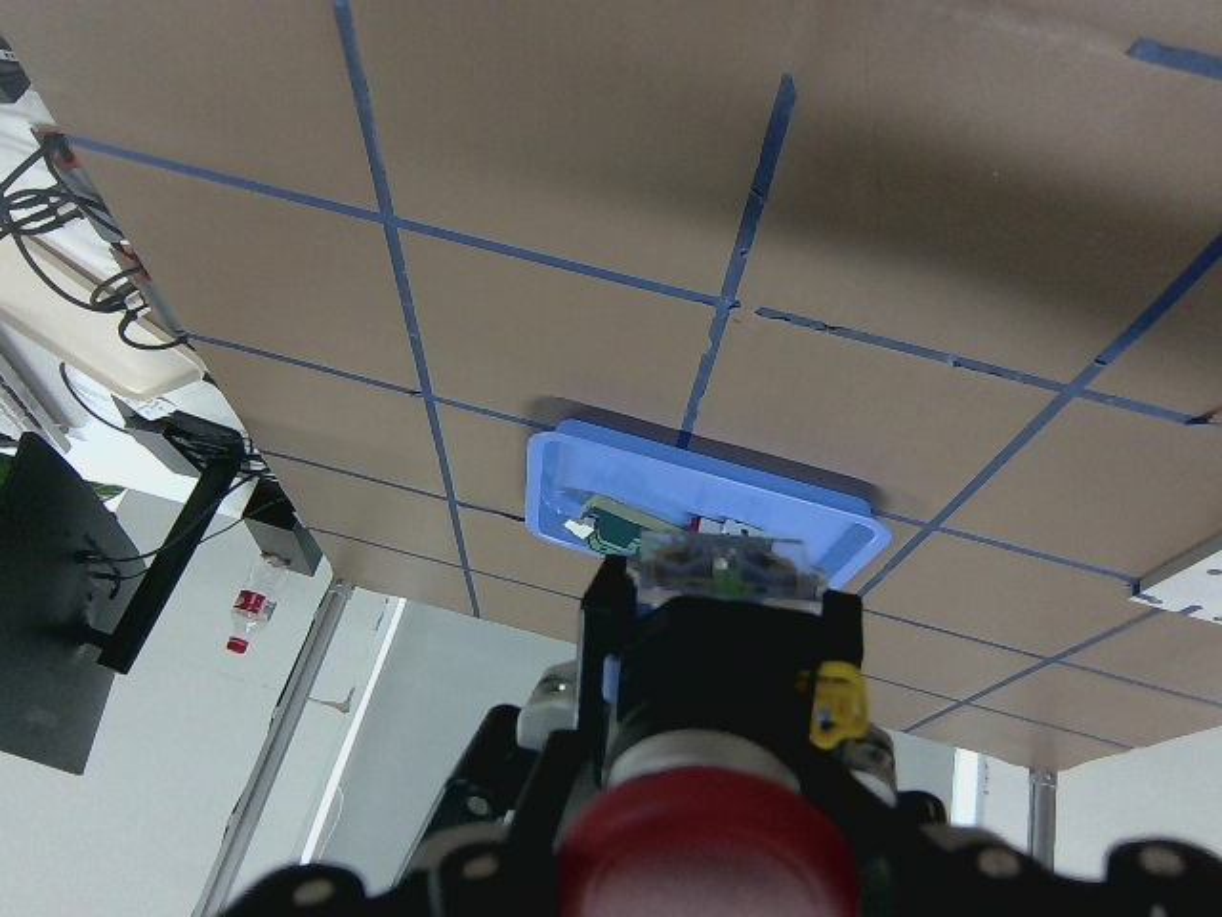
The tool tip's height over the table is 35.3 cm.
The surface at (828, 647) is 32.6 cm above the table.
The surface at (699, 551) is 30.8 cm above the table.
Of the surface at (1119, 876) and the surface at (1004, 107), the surface at (1119, 876) is higher.
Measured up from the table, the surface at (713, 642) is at 33.1 cm.
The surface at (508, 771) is 35.6 cm above the table.
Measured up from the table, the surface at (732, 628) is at 32.7 cm.
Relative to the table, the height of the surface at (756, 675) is 33.6 cm.
